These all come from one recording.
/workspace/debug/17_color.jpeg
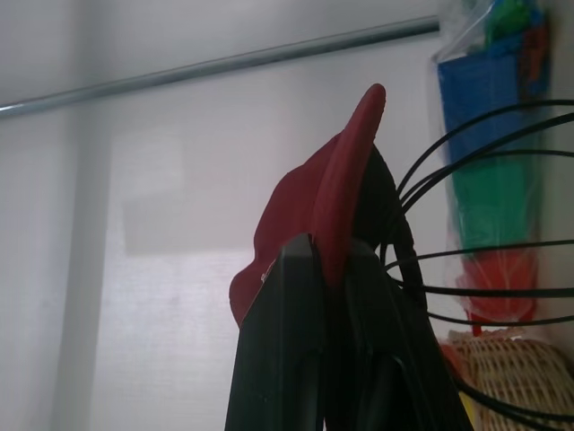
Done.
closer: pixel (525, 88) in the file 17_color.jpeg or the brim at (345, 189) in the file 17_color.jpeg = The brim at (345, 189) in the file 17_color.jpeg
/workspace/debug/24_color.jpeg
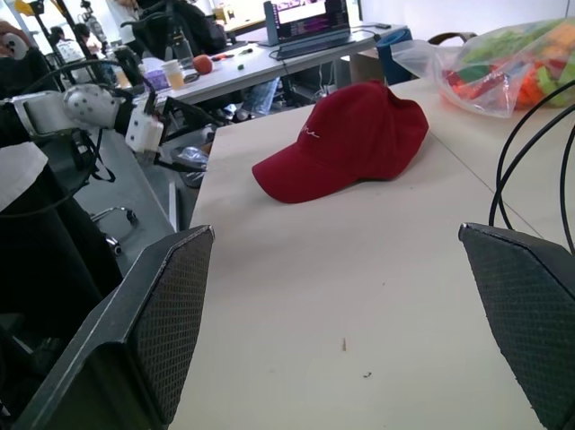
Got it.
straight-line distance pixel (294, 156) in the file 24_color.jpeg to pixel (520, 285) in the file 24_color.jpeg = 483 millimeters
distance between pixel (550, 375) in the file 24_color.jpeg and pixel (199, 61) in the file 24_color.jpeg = 1771 millimeters
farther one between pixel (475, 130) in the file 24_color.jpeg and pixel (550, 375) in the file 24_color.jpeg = Pixel (475, 130) in the file 24_color.jpeg
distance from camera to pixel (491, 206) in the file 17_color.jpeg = 449 millimeters
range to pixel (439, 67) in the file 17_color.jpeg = 409 millimeters
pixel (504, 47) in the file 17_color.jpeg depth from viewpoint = 385 millimeters
